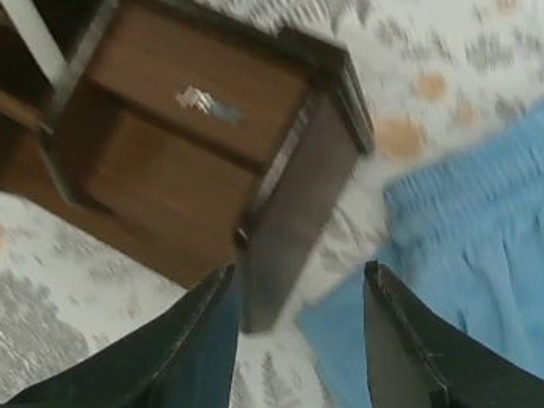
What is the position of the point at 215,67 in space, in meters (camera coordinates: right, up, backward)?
(-0.023, 0.057, -0.262)

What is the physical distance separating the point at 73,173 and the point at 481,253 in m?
0.20

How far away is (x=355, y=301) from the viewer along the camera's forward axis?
1.162 ft

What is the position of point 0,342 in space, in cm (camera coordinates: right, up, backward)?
(-17.2, -8.8, -40.4)

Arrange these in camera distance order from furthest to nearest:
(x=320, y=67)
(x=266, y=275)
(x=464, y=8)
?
1. (x=464, y=8)
2. (x=266, y=275)
3. (x=320, y=67)

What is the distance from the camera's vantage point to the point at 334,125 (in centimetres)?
28.5

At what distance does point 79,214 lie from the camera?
0.36 meters

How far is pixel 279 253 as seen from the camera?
0.30 metres

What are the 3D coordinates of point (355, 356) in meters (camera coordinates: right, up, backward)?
(0.046, -0.085, -0.343)

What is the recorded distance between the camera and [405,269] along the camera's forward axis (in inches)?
12.33

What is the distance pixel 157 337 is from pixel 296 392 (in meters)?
0.28

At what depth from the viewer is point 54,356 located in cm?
39.4

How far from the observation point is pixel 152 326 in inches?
4.06

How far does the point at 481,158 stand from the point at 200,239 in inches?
5.59

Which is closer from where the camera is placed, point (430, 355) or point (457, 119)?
point (430, 355)

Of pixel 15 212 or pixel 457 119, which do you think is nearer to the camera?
pixel 457 119

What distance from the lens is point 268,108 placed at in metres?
0.25

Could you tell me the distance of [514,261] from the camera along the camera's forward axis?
29.9 cm

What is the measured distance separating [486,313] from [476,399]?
0.25 metres

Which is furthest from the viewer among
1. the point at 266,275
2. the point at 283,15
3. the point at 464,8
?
the point at 283,15

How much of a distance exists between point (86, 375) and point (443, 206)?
25.0cm

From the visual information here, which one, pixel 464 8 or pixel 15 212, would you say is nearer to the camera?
pixel 464 8

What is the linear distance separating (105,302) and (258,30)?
21.8 centimetres
